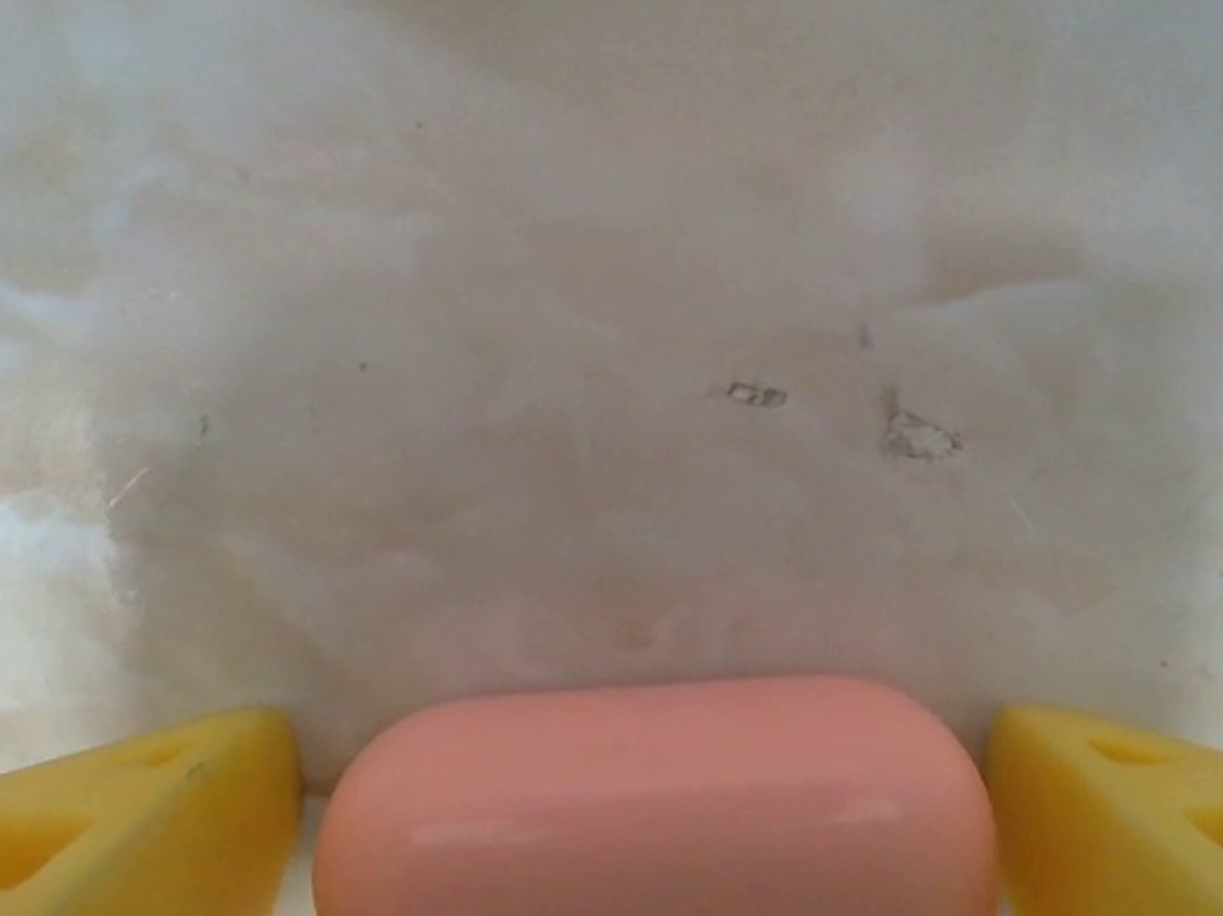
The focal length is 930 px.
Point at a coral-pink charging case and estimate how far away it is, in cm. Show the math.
Position in the image: (779, 816)
Opposite edges: (326, 816), (989, 816)
Size in pixels = 989 − 326 = 663 px
Actual size ≈ 5.6 cm
Depth = focal length × actual size ÷ size in pixels = 930 × 5.6 ÷ 663 = 7.9 cm
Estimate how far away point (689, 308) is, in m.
0.082
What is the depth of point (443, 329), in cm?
8.2
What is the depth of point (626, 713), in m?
0.081
